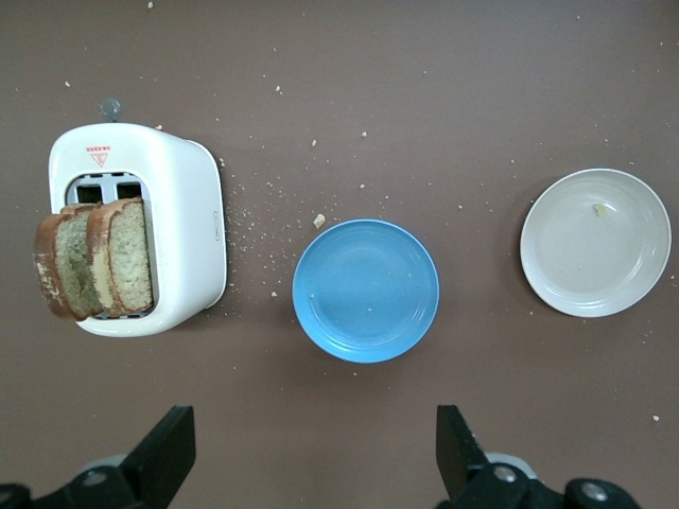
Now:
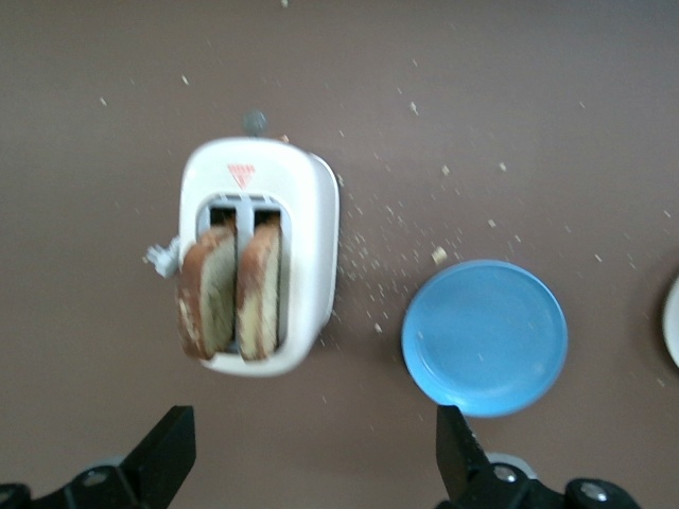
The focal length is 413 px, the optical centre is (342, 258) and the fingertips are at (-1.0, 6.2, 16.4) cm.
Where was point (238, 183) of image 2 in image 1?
[97, 163]
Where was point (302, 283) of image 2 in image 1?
[167, 245]
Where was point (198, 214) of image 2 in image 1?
[67, 195]
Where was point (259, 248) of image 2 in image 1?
[106, 211]
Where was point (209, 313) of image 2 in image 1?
[71, 274]
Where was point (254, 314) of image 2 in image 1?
[104, 267]
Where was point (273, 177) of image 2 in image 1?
[127, 153]
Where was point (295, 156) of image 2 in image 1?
[147, 132]
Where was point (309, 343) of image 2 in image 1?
[188, 302]
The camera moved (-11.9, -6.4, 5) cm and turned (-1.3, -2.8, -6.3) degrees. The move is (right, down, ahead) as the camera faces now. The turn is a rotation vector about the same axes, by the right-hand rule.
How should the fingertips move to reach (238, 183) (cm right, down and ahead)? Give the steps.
In image 1: (97, 163)
Lens distortion: small
Corrected for the turn = (97, 163) rotated by (1.3, 2.8, 6.3) degrees = (134, 131)
Parallax in x = 134 − 238 = -104 px
Pixels from centre = 134 − 342 = -208 px
Depth = (focal length × move right − pixels from centre × move ahead) ÷ parallax = (413 × (-11.9) − (-208) × 5) ÷ (-104) = (-4914.7 − (-1040)) ÷ (-104) = -3874.7 ÷ (-104) = 37.3 cm
Right of the camera = (x − centre x) × depth ÷ focal length = (238 − 342) × 37.3 ÷ 413 = -9.4 cm
Down from the camera = (y − centre y) × depth ÷ focal length = (183 − 258) × 37.3 ÷ 413 = -6.8 cm
From the fingertips = (right, down, depth) − fingertips = (-9.4, -6.8, 37.3) − (-1.0, 6.2, 16.4) = (-8.4, -13.0, 20.9) cm
Would the fingertips close on that exact spot? no
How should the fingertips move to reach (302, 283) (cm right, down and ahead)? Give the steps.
In image 1: (167, 245)
Lens distortion: small
Corrected for the turn = (167, 245) rotated by (1.3, 2.8, 6.3) degrees = (193, 218)
Parallax in x = 193 − 302 = -109 px
Pixels from centre = 193 − 342 = -149 px
Depth = (focal length × move right − pixels from centre × move ahead) ÷ parallax = (413 × (-11.9) − (-149) × 5) ÷ (-109) = (-4914.7 − (-745)) ÷ (-109) = -4169.7 ÷ (-109) = 38.3 cm
Right of the camera = (x − centre x) × depth ÷ focal length = (302 − 342) × 38.3 ÷ 413 = -3.7 cm
Down from the camera = (y − centre y) × depth ÷ focal length = (283 − 258) × 38.3 ÷ 413 = 2.3 cm
From the fingertips = (right, down, depth) − fingertips = (-3.7, 2.3, 38.3) − (-1.0, 6.2, 16.4) = (-2.7, -3.9, 21.9) cm
Would the fingertips close on that exact spot? no
